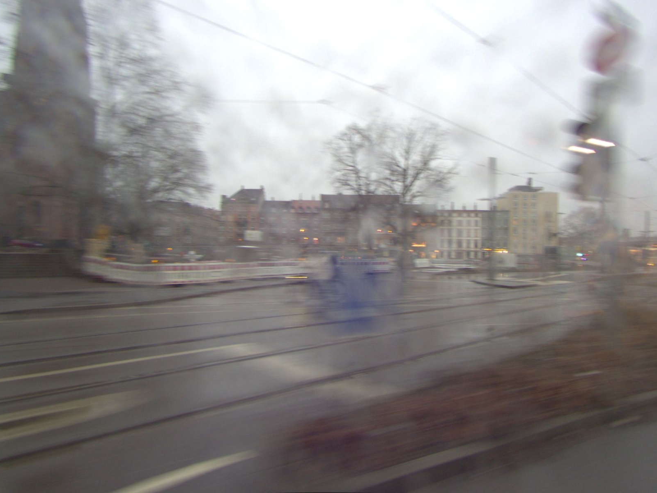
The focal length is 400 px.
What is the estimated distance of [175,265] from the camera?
20153 mm

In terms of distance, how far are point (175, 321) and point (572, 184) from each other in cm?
1848

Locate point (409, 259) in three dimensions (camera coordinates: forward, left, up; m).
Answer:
(2.81, -0.56, -0.09)

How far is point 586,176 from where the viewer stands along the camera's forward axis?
5.64 metres

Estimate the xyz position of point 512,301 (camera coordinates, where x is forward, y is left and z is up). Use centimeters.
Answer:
(435, -198, -57)

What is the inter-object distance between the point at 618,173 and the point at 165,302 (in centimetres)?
1902

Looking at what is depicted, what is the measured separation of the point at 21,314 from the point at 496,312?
31.7 ft

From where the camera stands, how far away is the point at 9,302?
10.6 meters

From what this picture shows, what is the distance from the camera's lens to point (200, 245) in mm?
20843

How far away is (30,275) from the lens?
2011 centimetres

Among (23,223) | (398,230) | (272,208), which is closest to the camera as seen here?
(398,230)

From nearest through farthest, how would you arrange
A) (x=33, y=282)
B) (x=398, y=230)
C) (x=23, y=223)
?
1. (x=398, y=230)
2. (x=33, y=282)
3. (x=23, y=223)

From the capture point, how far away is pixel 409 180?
5910 cm

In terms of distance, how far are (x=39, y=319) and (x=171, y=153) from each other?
22497 millimetres

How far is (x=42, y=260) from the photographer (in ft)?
75.5

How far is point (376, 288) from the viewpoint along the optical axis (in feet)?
8.93

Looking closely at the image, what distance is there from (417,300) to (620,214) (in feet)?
13.6

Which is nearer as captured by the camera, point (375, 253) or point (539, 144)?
point (375, 253)

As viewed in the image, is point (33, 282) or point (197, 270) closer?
point (33, 282)

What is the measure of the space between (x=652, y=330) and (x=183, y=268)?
61.4 feet

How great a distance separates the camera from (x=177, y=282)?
2011cm

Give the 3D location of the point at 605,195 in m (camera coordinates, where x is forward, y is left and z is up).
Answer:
(5.39, -3.68, 0.65)

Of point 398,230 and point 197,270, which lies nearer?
point 398,230
